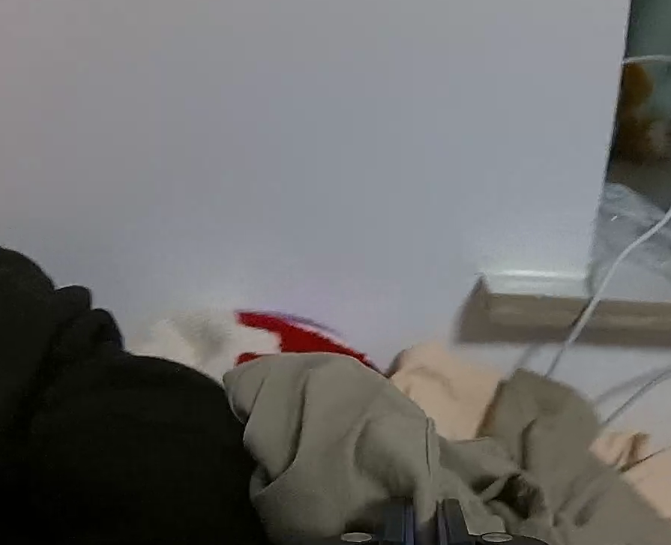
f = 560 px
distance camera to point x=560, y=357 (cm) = 36.1
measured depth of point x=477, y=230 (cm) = 35.8
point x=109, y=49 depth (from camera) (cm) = 32.3
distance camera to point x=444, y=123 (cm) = 33.4
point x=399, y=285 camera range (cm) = 37.3
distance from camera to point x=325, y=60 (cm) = 32.7
